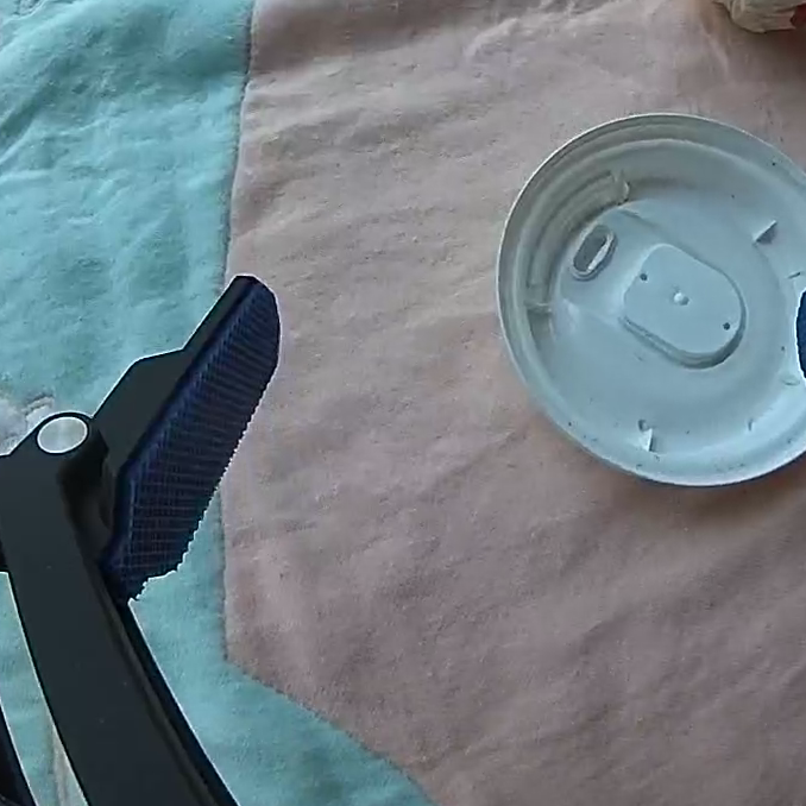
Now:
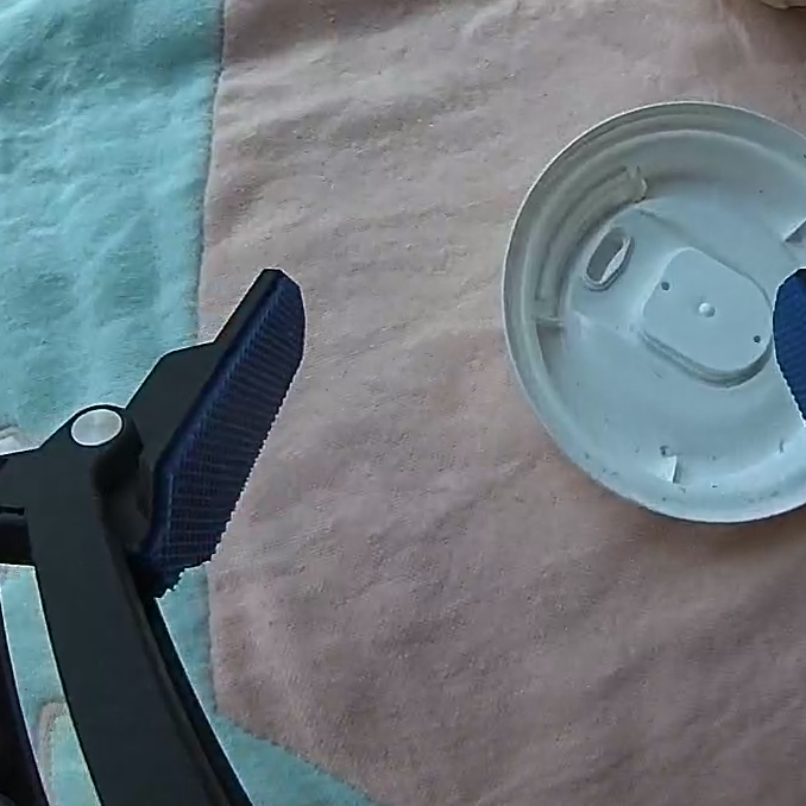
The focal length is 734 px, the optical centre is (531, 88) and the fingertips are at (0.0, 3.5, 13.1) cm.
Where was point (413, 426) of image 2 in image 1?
[414, 398]
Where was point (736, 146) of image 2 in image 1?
[711, 155]
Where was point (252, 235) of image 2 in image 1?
[274, 227]
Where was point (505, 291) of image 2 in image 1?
[500, 280]
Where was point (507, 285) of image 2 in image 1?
[501, 275]
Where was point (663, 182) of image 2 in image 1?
[645, 186]
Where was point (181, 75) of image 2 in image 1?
[211, 84]
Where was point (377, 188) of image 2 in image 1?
[387, 187]
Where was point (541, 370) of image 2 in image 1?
[532, 350]
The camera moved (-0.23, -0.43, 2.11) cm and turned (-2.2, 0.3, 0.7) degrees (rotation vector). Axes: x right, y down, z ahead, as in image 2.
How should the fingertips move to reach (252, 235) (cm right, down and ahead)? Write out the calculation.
In image 1: (274, 227)
Lens distortion: large, but it has little effect on this depth
With the camera's turn undone = (274, 227) rotated by (2.2, -0.3, -0.7) degrees = (273, 201)
Disparity in y = 201 − 235 = -34 px
Pixels from centre = 201 − 88 = 113 px
Depth = (focal length × move down − pixels from centre × move ahead) / disparity = (734 × (-0.43) − 113 × 2.11) / (-34) = (-315.62 − 238.43) / (-34) = -554.05 / (-34) = 16.3 cm
Right of the camera ≈ -6.6 cm
Down from the camera ≈ 3.5 cm
Offset = (right, down, depth) − fingertips = (-6.6, 3.5, 16.3) − (0.0, 3.5, 13.1) = (-6.6, 0.0, 3.2) cm
Between the fingers? no
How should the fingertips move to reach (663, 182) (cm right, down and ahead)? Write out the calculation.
In image 1: (645, 186)
Lens distortion: small
With the camera's turn undone = (645, 186) rotated by (2.2, -0.3, -0.7) degrees = (642, 156)
Disparity in y = 156 − 182 = -26 px
Pixels from centre = 156 − 88 = 68 px
Depth = (focal length × move down − pixels from centre × move ahead) / disparity = (734 × (-0.43) − 68 × 2.11) / (-26) = (-315.62 − 143.48) / (-26) = -459.1 / (-26) = 17.7 cm
Right of the camera = (x − centre x) × depth / focal length = (663 − 531) × 17.7 / 734 = 3.2 cm
Down from the camera = (y − centre y) × depth / focal length = (182 − 88) × 17.7 / 734 = 2.3 cm
Offset = (right, down, depth) − fingertips = (3.2, 2.3, 17.7) − (0.0, 3.5, 13.1) = (3.2, -1.2, 4.6) cm
Between the fingers? no
